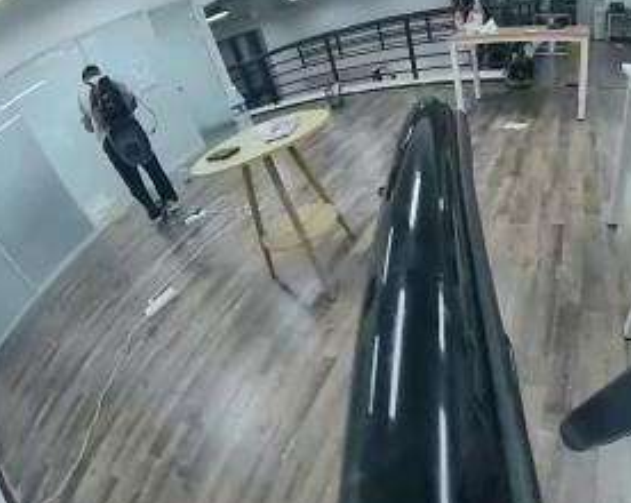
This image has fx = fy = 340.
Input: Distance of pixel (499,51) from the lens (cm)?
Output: 374
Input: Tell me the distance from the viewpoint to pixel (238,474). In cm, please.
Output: 109
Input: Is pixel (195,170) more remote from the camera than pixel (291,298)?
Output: no
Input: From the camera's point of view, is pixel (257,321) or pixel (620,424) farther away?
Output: pixel (257,321)
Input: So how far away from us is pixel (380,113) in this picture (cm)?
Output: 391
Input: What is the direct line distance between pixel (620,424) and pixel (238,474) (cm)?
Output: 126
